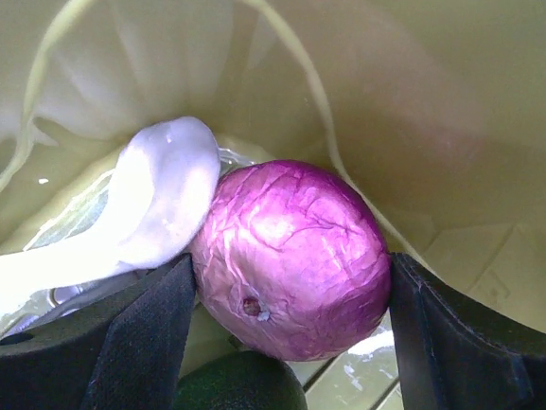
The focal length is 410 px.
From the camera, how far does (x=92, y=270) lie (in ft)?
0.51

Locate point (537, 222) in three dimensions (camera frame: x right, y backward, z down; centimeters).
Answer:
(6.0, -8.7, 0.4)

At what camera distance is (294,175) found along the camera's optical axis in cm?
12.3

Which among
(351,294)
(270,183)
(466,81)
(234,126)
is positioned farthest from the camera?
(234,126)

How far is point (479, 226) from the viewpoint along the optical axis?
107 mm

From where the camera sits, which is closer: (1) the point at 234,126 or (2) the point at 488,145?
(2) the point at 488,145

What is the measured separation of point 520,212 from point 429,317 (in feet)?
0.11

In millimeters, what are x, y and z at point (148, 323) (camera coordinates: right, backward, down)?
(-24, -82, 23)

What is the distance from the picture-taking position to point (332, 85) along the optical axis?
0.10 meters

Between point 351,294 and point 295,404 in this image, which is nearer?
point 351,294

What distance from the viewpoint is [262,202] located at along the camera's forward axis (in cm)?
11.9

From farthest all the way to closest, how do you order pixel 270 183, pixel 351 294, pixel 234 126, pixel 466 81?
pixel 234 126
pixel 270 183
pixel 351 294
pixel 466 81

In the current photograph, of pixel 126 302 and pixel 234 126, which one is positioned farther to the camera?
pixel 234 126

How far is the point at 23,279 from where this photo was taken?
157 mm

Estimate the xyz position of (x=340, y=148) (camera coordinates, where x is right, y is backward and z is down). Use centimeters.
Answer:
(2.2, -13.2, -1.8)

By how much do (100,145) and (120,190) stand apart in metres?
0.02

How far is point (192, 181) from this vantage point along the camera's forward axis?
13.1cm

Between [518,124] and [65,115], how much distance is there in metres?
0.12

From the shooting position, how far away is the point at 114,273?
150 mm

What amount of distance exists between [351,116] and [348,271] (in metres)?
0.04

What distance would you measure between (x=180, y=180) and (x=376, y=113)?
6.5cm

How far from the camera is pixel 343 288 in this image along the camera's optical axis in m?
0.10

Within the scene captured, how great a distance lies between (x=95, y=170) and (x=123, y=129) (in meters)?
0.03
